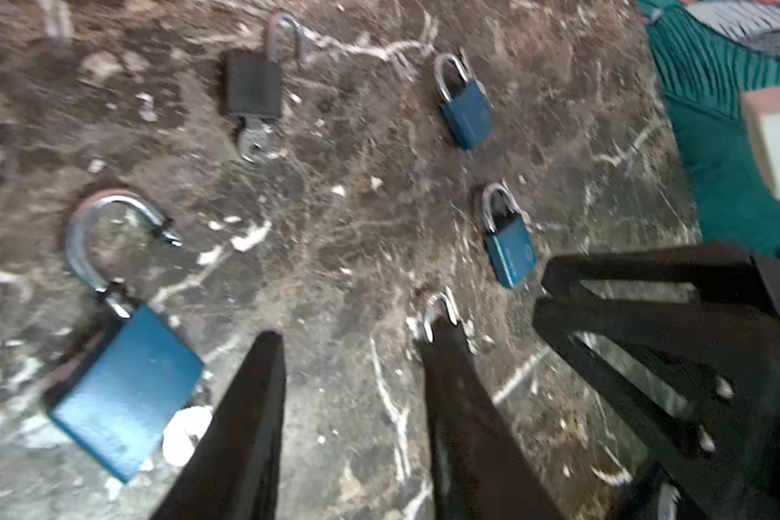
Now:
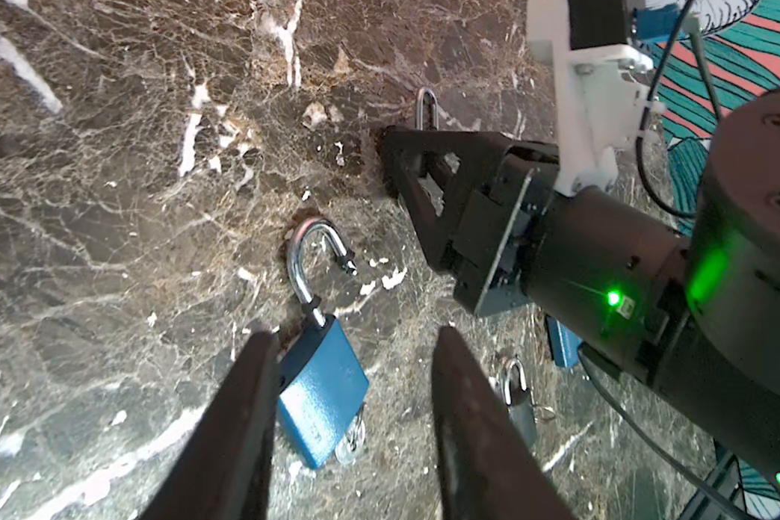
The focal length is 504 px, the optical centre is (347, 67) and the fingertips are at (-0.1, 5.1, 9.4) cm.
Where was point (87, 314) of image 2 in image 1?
out of view
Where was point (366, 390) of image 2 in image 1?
[202, 377]
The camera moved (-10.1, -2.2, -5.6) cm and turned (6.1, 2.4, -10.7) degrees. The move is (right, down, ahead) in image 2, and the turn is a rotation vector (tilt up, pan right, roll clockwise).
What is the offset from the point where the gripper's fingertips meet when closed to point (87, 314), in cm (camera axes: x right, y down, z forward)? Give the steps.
Match in image 1: out of view, so can't triangulate
Depth ≈ 18.3 cm
Right of the camera ≈ -9.5 cm
Down from the camera ≈ 8.4 cm
From the fingertips = (right, down, depth) - fingertips = (-9.5, 8.4, 18.3) - (-0.1, 5.1, 9.4) = (-9.4, 3.3, 8.9) cm
Is that point where the fingertips would close? no
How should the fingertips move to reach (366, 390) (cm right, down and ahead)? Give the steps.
Match in image 1: (202, 377)
Lens distortion: small
With the camera's turn undone = (202, 377) rotated by (-6.1, -2.4, 10.7) degrees = (102, 424)
Parallax in x = 102 - 366 = -264 px
Pixels from centre = 102 - 347 = -245 px
Depth = (focal length · move right - pixels from centre · move ahead) / parallax = (504 · (-10.1) - (-245) · (-5.6)) / (-264) = (-5090.4 - 1372) / (-264) = -6462.4 / (-264) = 24.5 cm
Right of the camera ≈ 0.9 cm
Down from the camera ≈ 14.7 cm
From the fingertips = (right, down, depth) - fingertips = (0.9, 14.7, 24.5) - (-0.1, 5.1, 9.4) = (1.0, 9.6, 15.1) cm
Is that point where the fingertips would close? no
